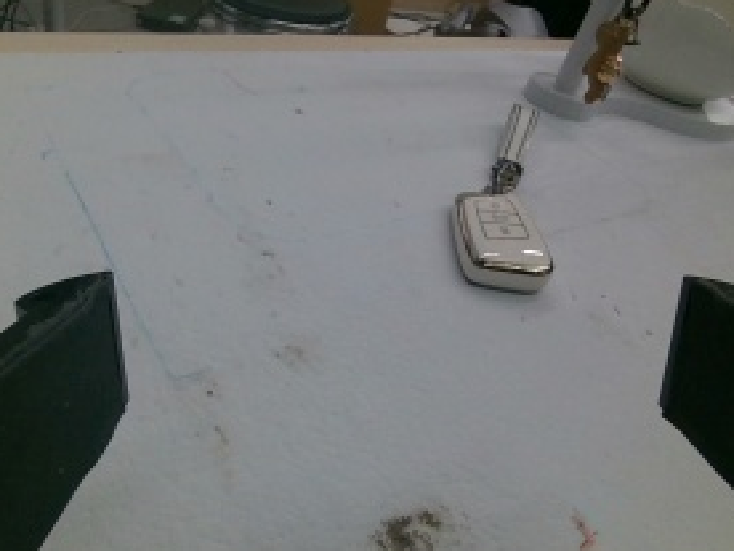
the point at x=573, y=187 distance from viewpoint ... 36.9 centimetres
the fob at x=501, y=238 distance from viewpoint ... 26.9 centimetres
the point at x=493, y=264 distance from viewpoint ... 25.6 centimetres
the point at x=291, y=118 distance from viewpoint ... 34.7 centimetres
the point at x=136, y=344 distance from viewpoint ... 19.0 centimetres
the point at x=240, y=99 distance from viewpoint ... 34.9 centimetres
